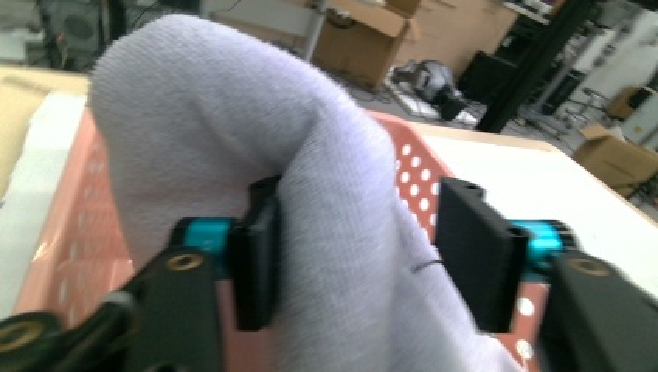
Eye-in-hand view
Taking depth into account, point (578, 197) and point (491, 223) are five hundred sixty-two millimetres apart.
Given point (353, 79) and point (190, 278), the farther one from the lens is point (353, 79).
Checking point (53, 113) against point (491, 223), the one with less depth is point (491, 223).
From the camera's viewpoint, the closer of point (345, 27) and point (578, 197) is point (578, 197).
